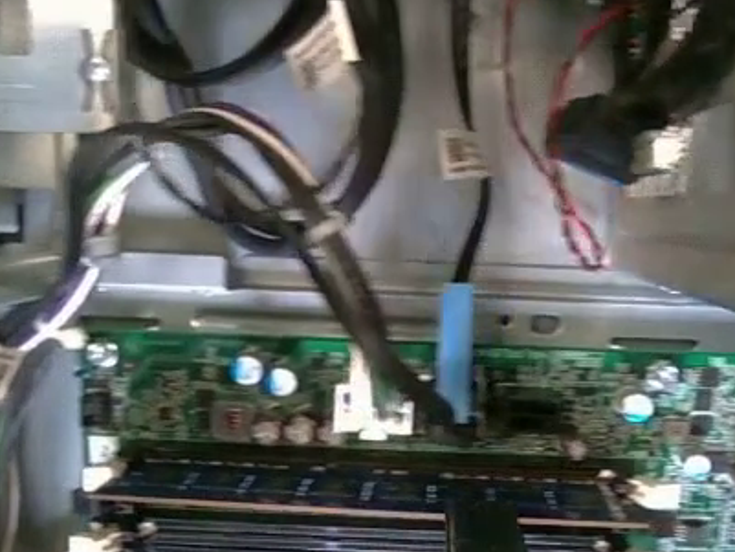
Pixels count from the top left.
- What's the depth to pixel column 180, row 259?
1) 4.7 in
2) 2.6 in
3) 8.3 in
- 3
- What distance separates pixel column 389, row 365 from pixel column 90, row 261?
1) 3.2 in
2) 1.9 in
- 1
- How far is pixel column 389, row 365 from where the picture was taken?
1) 5.8 in
2) 9.3 in
- 1
- Pixel column 697, row 200 and pixel column 329, row 145: which of them is farther from the lens?
1) pixel column 697, row 200
2) pixel column 329, row 145
- 2
